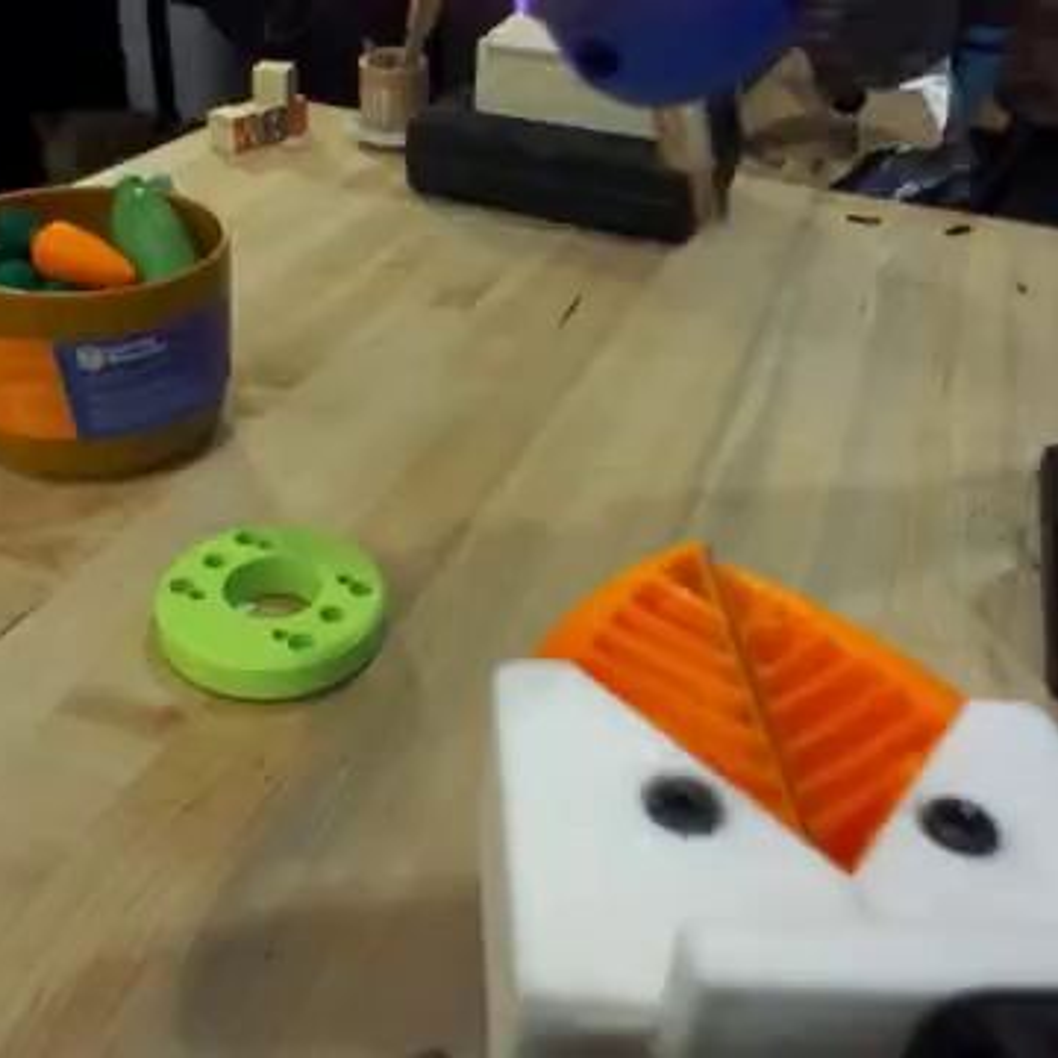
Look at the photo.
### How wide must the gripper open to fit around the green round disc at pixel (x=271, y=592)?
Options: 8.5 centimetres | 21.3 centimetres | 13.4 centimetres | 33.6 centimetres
8.5 centimetres

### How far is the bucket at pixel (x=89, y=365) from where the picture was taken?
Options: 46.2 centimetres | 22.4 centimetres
46.2 centimetres

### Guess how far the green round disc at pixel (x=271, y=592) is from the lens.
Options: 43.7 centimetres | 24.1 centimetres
43.7 centimetres

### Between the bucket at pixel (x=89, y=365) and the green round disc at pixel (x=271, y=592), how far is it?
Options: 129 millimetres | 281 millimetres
129 millimetres

